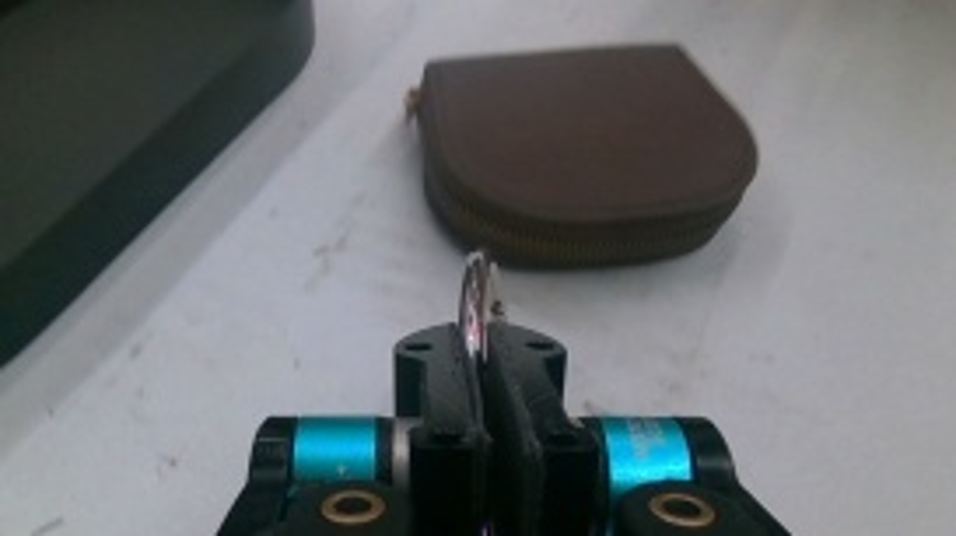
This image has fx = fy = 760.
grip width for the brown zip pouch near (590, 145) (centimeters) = 10.8
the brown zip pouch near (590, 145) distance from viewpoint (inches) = 9.6
